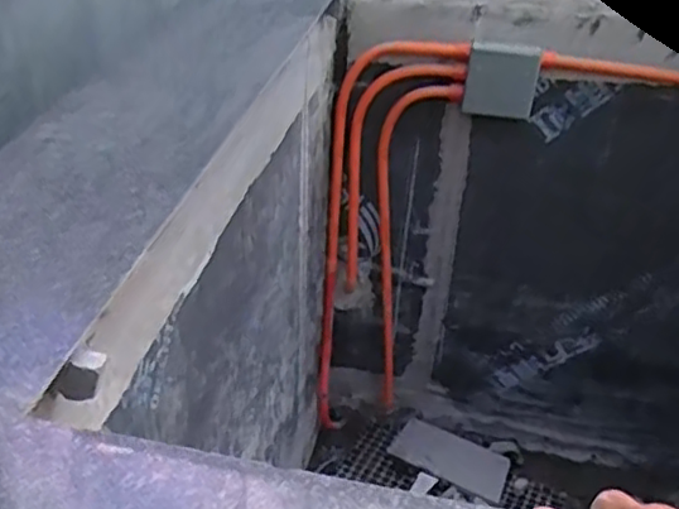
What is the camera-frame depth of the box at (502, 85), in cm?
142.4
